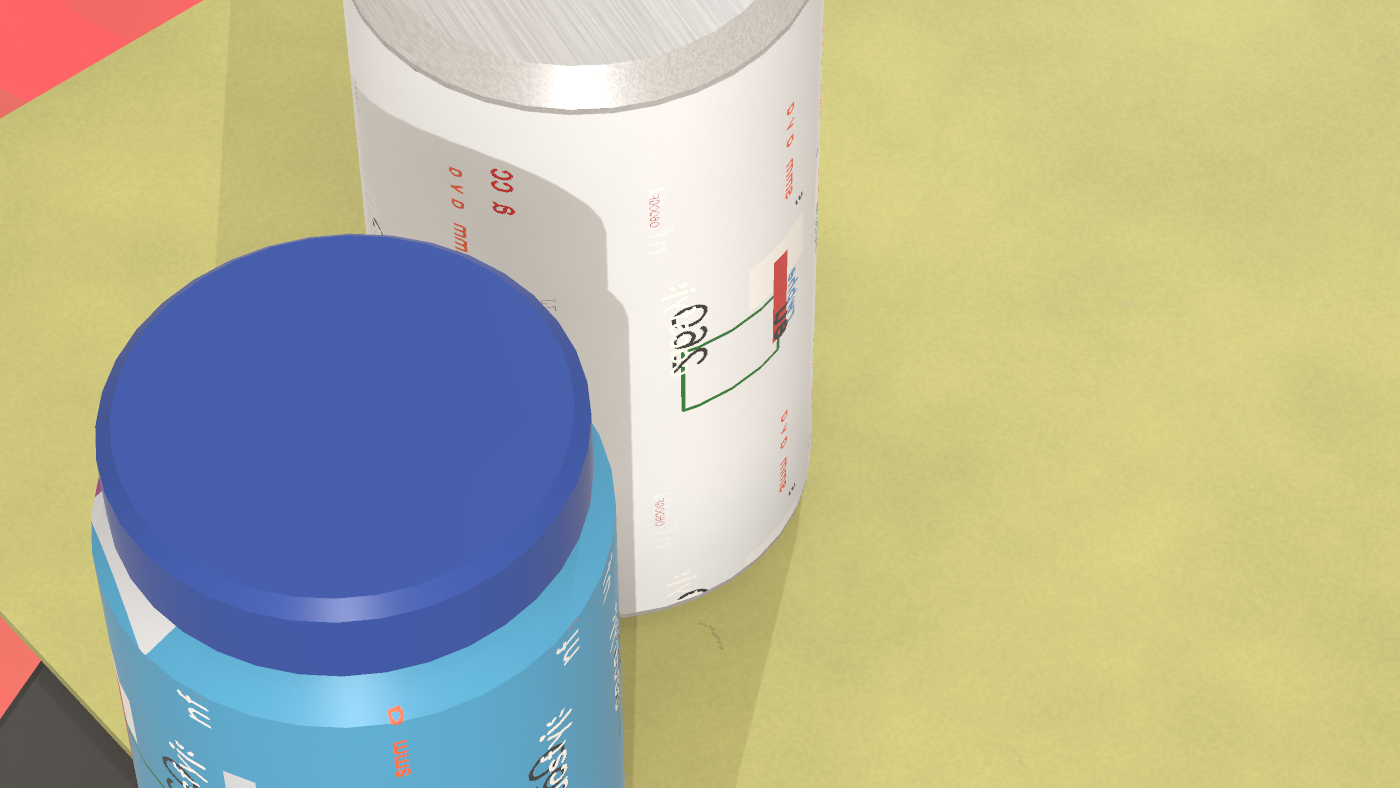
Along the viewing direction, how far away is the spot at pixel [209, 335]? Tell me briefly.
=> Around 0.508 m.
Checking: how far is the spot at pixel [1368, 569] from my camera right now? Answer in a sentence.
=> The depth is 0.638 m.
What depth does the camera see the jar @ [358, 530] at? Answer in a sentence.
=> I'd estimate 0.489 m.
How far is the spot at pixel [566, 349] from where the picture was taken? Tell me briefly.
=> 0.507 m or so.
Guess how far the spot at pixel [343, 100] is from the lens. Answer in a sentence.
=> That's 0.701 m.
At what distance from the camera does the spot at pixel [939, 418] appear? Answer in a sentence.
=> It's 0.657 m away.
What's the depth to the spot at pixel [566, 763]? Answer in a sentence.
=> Its depth is about 0.525 m.
How far away from the viewer does the spot at pixel [1041, 578] sit? Answer in a sentence.
=> The camera is 0.637 m from the spot at pixel [1041, 578].
